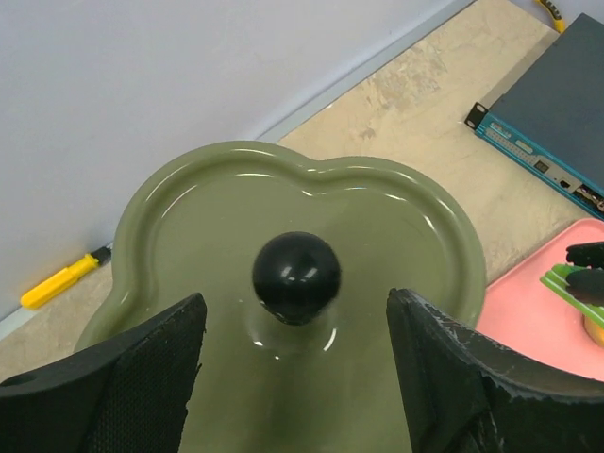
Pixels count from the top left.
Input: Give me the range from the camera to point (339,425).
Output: about 17.3 centimetres
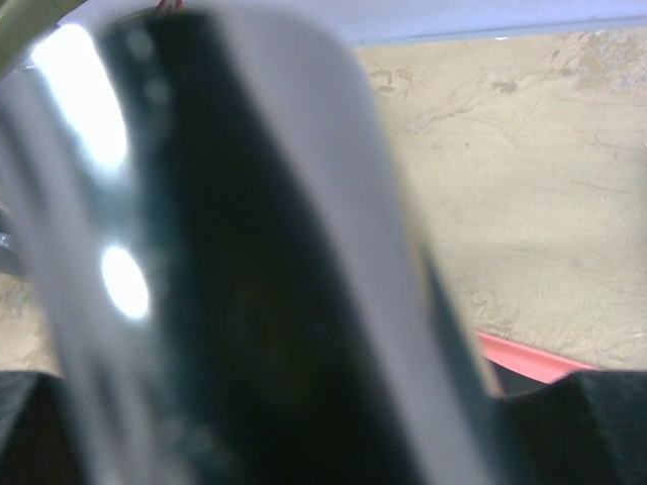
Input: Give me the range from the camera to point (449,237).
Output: about 37.2 centimetres
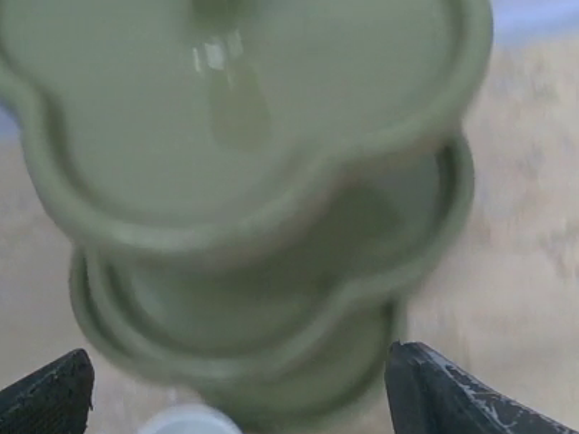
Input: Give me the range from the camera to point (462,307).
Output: about 44.7 centimetres
